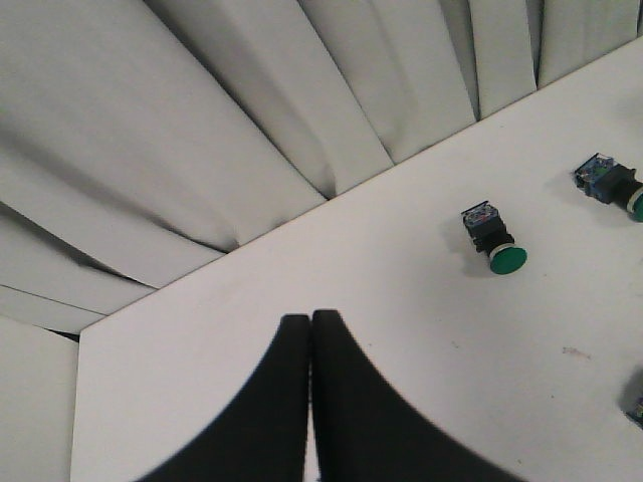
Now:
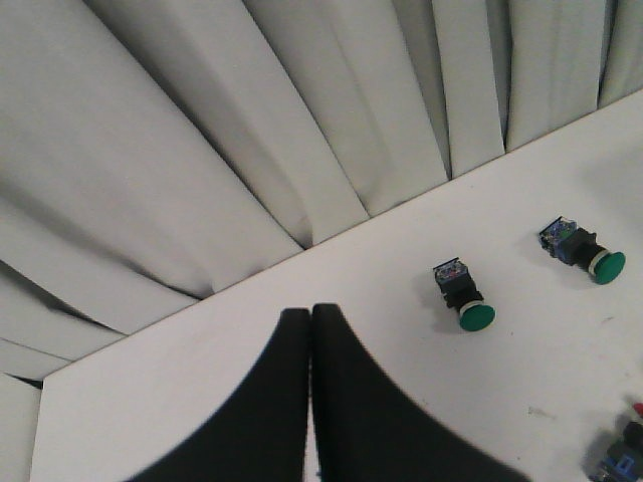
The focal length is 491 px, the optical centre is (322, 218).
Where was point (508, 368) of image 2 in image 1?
[541, 309]
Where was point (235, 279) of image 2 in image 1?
[259, 232]
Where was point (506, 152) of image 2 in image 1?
[538, 88]
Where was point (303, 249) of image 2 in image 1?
[327, 199]
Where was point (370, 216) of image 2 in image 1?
[394, 162]
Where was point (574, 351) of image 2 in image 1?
[610, 291]
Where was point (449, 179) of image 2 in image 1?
[477, 120]
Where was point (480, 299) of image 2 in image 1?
[512, 242]
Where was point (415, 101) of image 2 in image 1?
[441, 35]
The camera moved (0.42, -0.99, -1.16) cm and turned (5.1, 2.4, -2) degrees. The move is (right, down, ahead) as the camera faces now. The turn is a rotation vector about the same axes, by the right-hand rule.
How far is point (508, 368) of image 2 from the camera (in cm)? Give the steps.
Match in image 1: (541, 309)
Lens distortion: small
Without the rotation = (541, 309) rotated by (-5.1, -2.4, 2) degrees = (517, 360)
Disparity in x = 517 − 508 = 9 px, too small to triangulate
Depth ≈ 49.5 cm
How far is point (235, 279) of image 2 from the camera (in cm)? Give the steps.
Match in image 1: (259, 232)
Lens distortion: small
Without the rotation = (259, 232) rotated by (-5.1, -2.4, 2) degrees = (236, 274)
Disparity in y = 274 − 279 = -5 px, too small to triangulate
Depth ≈ 68.5 cm
